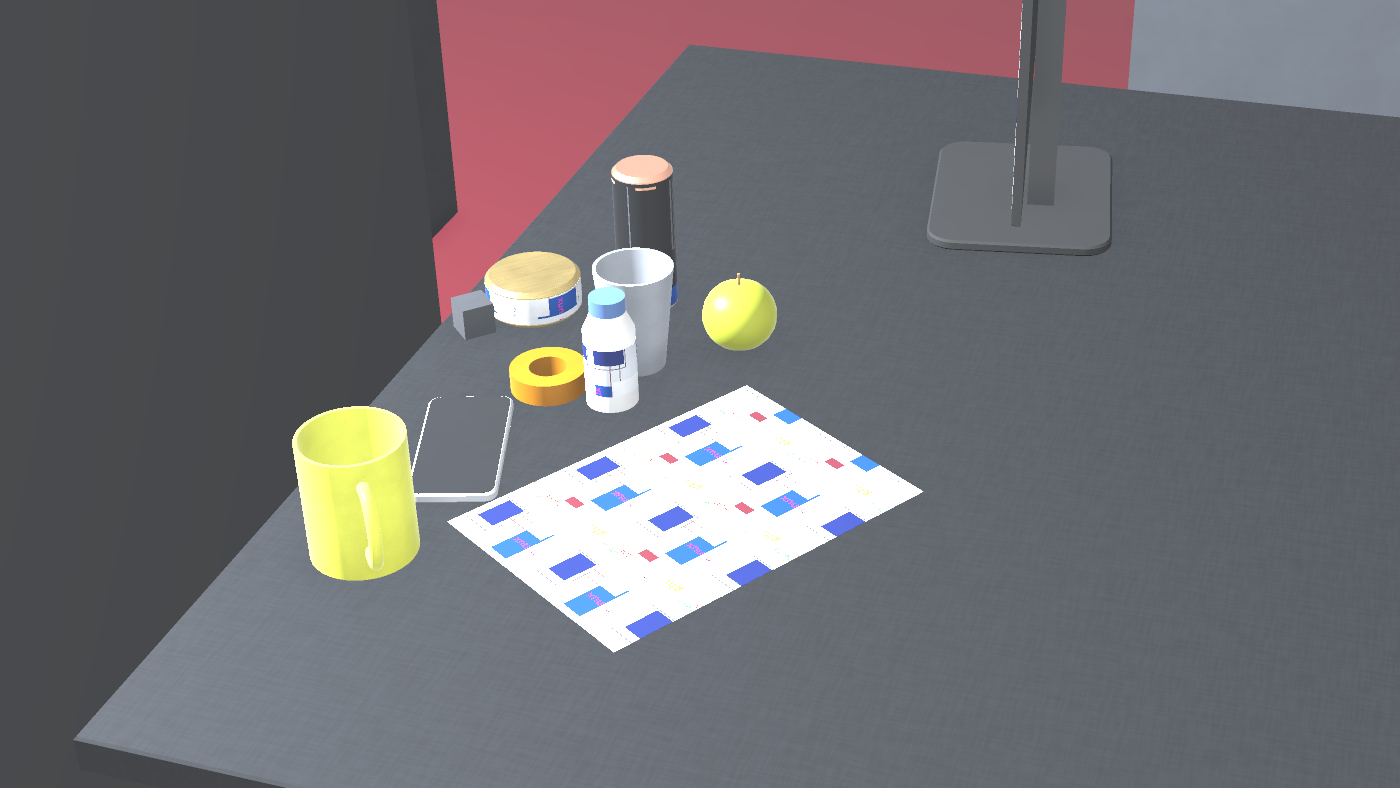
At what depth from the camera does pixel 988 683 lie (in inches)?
55.91

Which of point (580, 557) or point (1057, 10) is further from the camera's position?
point (1057, 10)

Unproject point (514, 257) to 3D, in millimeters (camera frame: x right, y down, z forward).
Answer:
(-166, -122, 1891)

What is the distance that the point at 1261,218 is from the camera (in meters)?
1.99

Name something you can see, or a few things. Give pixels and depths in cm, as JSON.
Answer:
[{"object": "mug", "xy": [360, 498], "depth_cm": 148.5}, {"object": "bottle", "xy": [609, 352], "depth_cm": 169.8}]

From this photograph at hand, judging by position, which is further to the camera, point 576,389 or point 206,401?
point 206,401

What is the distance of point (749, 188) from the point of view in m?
2.08

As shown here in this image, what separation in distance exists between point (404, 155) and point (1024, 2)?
1094 millimetres

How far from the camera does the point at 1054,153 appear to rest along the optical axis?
197.2cm

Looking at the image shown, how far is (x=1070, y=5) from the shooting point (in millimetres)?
4364

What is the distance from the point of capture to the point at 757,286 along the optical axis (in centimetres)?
178.7

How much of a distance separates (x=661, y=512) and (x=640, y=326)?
0.667ft

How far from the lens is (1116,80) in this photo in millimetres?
4029

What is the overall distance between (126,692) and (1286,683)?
2.571ft

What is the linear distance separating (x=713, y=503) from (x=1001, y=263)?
458mm

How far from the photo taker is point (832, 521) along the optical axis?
1.59 m

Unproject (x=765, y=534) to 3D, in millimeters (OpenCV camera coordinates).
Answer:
(49, 105, 1575)
